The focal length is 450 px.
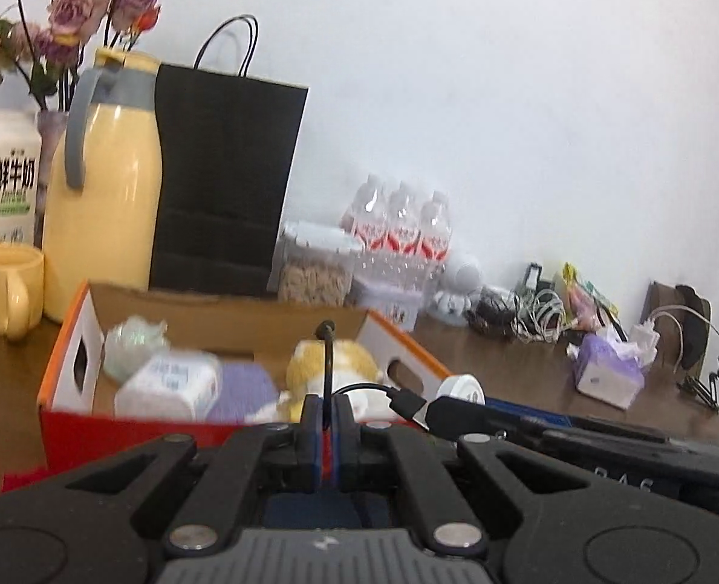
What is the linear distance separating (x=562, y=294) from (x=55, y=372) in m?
0.945

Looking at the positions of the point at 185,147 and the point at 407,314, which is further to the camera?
the point at 407,314

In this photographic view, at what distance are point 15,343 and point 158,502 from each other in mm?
430

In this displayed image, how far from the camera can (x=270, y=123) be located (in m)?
0.574

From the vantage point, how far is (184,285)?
0.607m

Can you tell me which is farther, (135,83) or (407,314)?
(407,314)

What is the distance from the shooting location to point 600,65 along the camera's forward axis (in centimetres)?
84.0

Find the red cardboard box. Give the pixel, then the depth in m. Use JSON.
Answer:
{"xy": [87, 367], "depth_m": 0.329}

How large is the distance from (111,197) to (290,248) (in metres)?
0.268

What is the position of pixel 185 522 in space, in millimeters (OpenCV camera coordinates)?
(-26, 36, 60)

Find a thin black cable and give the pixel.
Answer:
[326,367]

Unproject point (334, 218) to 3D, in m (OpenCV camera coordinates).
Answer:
(-0.042, -0.126, 0.767)

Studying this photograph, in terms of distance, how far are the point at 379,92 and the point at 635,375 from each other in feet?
2.038

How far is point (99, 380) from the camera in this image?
0.355m

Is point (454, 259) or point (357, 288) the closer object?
point (357, 288)

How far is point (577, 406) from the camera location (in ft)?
1.908

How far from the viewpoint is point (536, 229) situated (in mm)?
914

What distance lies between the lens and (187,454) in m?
0.083

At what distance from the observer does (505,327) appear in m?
0.837
